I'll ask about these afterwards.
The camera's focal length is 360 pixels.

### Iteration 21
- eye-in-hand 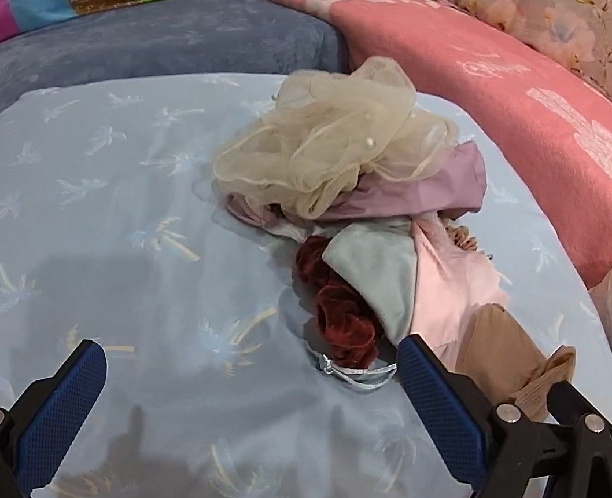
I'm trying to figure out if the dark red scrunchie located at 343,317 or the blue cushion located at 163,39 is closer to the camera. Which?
The dark red scrunchie.

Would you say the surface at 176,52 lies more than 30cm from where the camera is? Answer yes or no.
Yes.

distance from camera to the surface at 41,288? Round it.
19cm.

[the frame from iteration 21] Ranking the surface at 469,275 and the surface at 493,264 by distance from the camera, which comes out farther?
The surface at 493,264.


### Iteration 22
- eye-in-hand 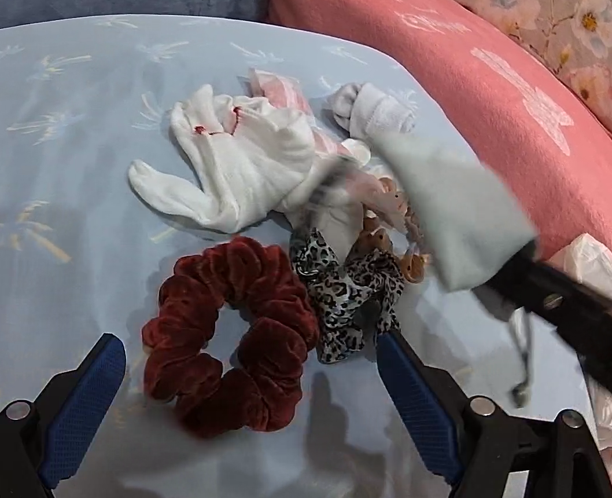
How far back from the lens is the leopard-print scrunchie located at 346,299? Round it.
17cm.

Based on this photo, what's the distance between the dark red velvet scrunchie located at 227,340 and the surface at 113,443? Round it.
7cm.

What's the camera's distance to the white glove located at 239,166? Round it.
19cm.


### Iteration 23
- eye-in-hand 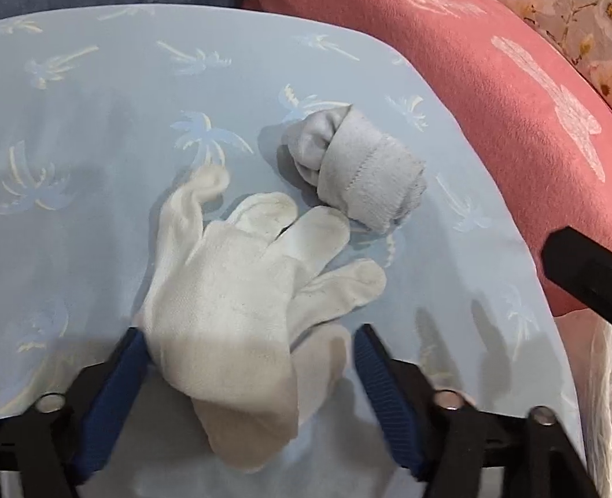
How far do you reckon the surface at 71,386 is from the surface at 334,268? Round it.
12cm.

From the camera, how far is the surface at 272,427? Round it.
10cm.

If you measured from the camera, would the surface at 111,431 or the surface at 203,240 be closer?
The surface at 111,431.

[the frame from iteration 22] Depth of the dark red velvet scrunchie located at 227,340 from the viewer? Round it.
16cm.

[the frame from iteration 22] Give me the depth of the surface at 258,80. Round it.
24cm.


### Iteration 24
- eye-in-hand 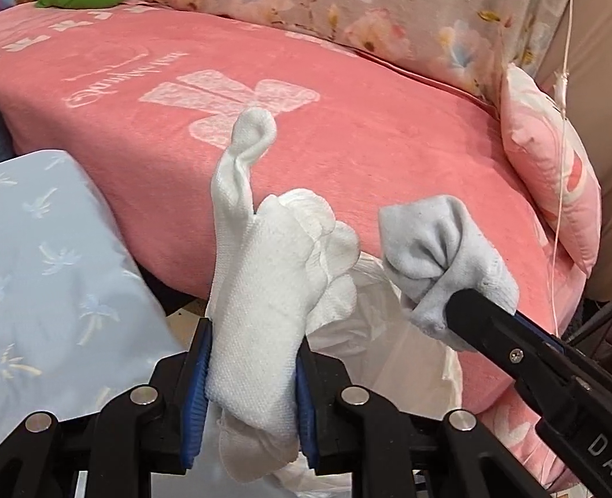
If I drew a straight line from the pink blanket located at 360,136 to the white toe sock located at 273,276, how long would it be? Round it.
47cm.

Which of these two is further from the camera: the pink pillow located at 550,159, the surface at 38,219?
The pink pillow located at 550,159.

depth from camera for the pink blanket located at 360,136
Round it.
53cm.

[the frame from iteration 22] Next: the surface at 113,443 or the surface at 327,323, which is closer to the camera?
The surface at 113,443.

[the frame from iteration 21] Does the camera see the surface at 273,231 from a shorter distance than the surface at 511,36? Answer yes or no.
Yes.

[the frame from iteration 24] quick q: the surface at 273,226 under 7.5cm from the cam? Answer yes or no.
No.

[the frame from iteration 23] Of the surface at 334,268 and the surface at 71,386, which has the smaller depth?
The surface at 71,386.

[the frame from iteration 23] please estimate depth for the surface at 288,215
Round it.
16cm.

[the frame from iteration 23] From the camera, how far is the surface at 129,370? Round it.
9cm.

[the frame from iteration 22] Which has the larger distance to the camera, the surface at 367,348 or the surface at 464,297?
The surface at 464,297.

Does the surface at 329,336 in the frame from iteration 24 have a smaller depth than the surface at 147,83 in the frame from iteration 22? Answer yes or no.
No.

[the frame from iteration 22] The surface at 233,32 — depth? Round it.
31cm.

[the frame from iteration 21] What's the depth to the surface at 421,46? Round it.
53cm.

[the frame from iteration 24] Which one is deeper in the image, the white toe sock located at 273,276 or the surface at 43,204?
The surface at 43,204.

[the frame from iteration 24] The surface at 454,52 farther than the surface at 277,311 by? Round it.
66cm.

